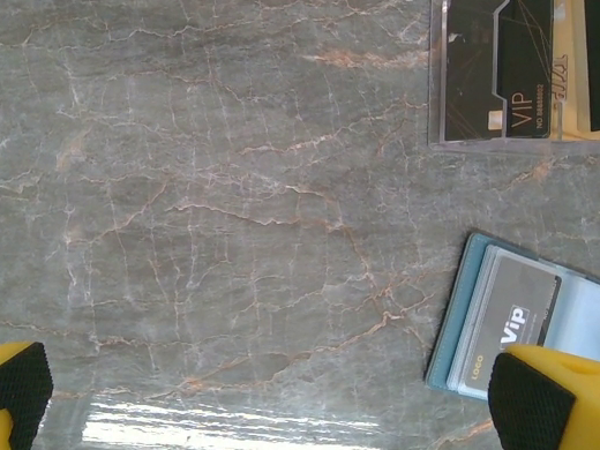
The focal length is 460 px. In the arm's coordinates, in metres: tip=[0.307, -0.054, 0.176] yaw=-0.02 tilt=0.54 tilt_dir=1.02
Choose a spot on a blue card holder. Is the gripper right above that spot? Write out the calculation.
Blue card holder: at (457, 323)
Going straight down, the gripper lands at: (185, 263)
Offset right in the image ≈ 0.169 m
Offset up in the image ≈ -0.046 m
Image right, in the arm's axes = (cos(yaw), sin(yaw)) = (cos(-0.02), sin(-0.02)) = (1.000, -0.020)
Image up, in the arm's axes = (-sin(yaw), cos(yaw)) = (0.020, 1.000)
Move = offset right * image right + offset up * image up = 0.169 * (1.000, -0.020) + (-0.046) * (0.020, 1.000) = (0.168, -0.049) m
New position = tip + move = (0.307, -0.054) + (0.168, -0.049) = (0.475, -0.103) m
Distance to move = sqrt(0.168^2 + (-0.049)^2) = 0.175 m
Lined up (within 0.02 m)? 0.175 >= 0.02, so no
